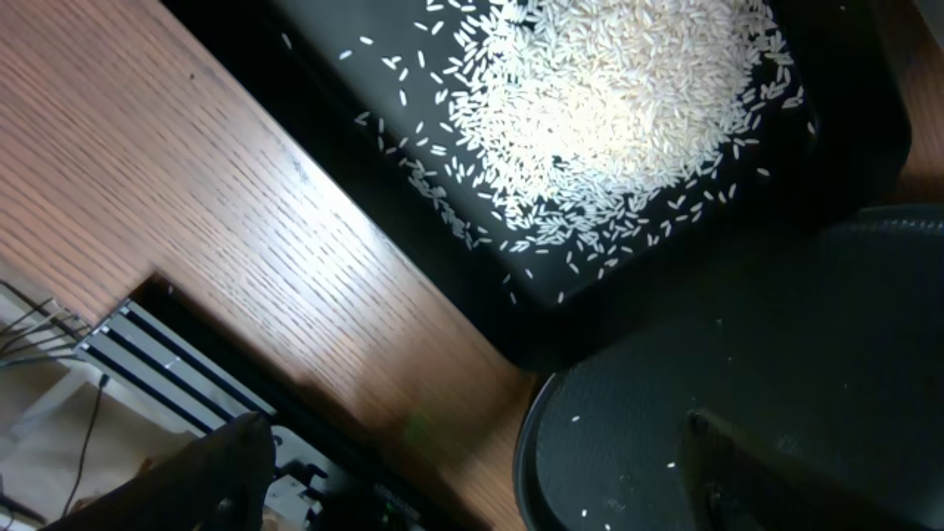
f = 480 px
Input: How far forward along the gripper's axis does the shallow black tray at column 837, row 170 sit relative to the gripper's fingertips?
A) 7cm
B) 15cm
C) 30cm
D) 4cm
Output: B
Input: Does the shallow black tray at column 837, row 170 lie on the left-hand or right-hand side of the gripper?
A) right
B) left
Output: A
